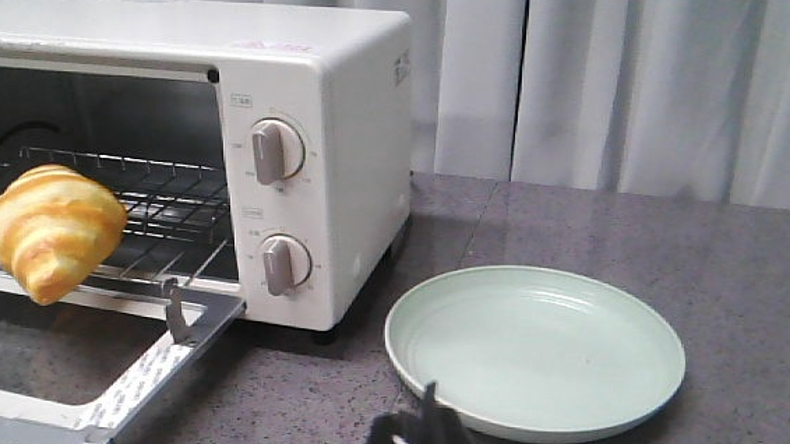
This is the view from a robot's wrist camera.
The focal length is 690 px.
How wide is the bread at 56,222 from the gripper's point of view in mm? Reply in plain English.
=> I'd put it at 74 millimetres.
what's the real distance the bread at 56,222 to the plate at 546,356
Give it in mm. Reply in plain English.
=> My estimate is 325 millimetres.
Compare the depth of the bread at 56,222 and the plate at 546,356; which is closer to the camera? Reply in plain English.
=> The bread is closer.
